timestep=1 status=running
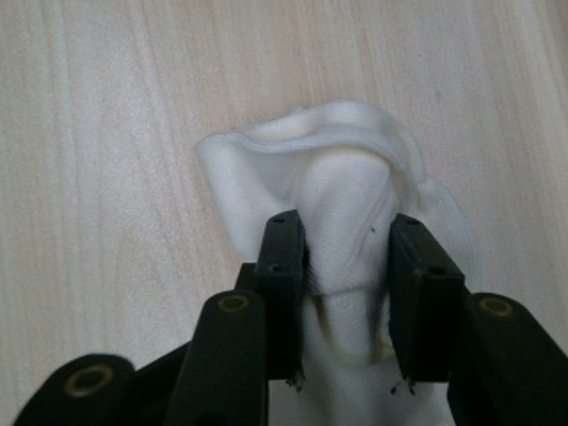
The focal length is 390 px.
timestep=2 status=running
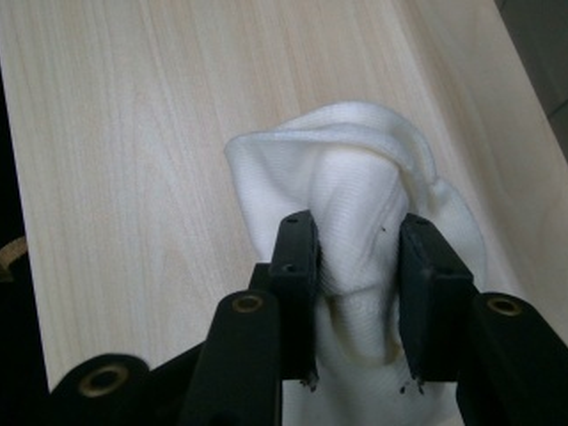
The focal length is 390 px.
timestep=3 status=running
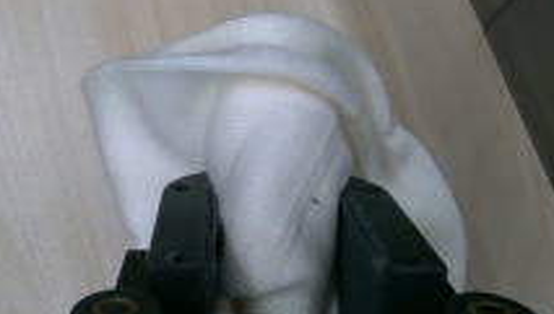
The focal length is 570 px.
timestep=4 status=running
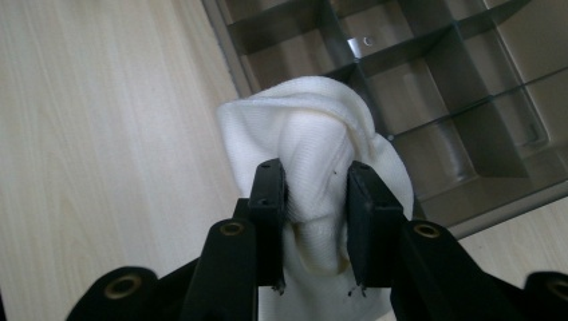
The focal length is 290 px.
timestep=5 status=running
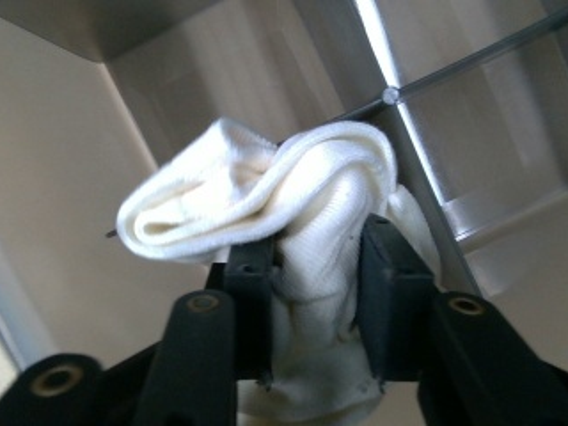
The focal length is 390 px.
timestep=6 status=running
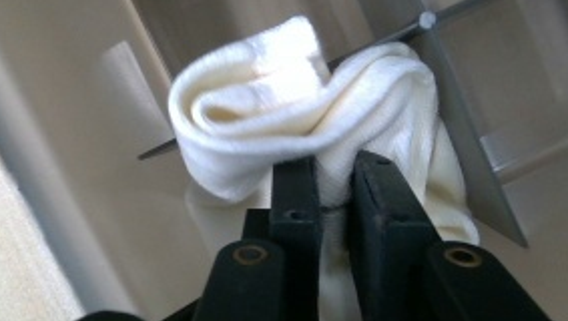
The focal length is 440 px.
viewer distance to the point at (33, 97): 2.9 inches.
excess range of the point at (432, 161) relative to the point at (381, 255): 1.3 inches.
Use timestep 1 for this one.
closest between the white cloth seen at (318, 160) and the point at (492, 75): The white cloth seen at (318, 160).
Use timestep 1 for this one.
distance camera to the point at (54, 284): 4.7 inches.
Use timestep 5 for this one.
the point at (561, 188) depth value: 5.3 inches.
